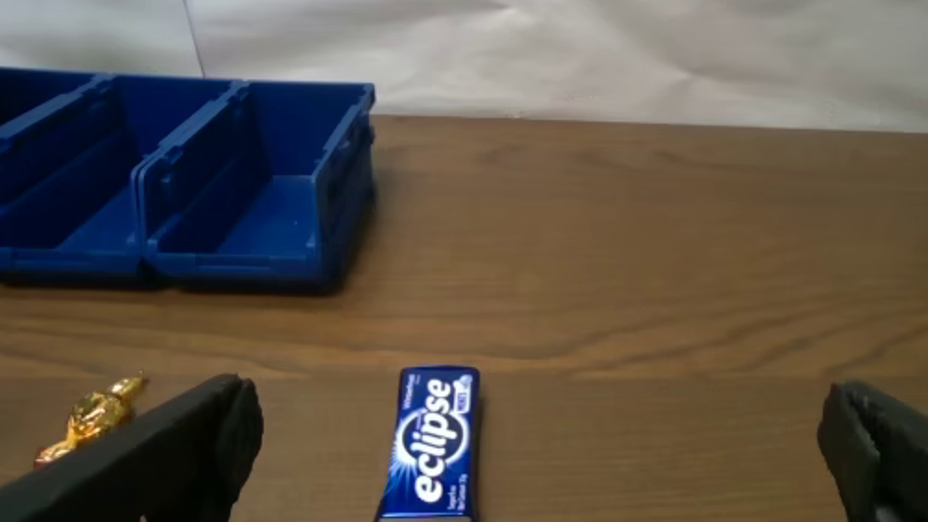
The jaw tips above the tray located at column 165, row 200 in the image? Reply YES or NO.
NO.

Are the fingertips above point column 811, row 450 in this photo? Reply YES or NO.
YES.

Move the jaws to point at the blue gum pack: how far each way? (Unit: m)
Left by 0.053 meters, then down by 0.143 meters.

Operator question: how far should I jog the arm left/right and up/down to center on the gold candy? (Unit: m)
Left by 0.212 meters, then down by 0.143 meters.

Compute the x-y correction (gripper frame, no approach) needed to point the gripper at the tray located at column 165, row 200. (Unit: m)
Left by 0.226 meters, then down by 0.094 meters.

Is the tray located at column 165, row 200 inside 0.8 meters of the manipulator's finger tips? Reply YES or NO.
YES.

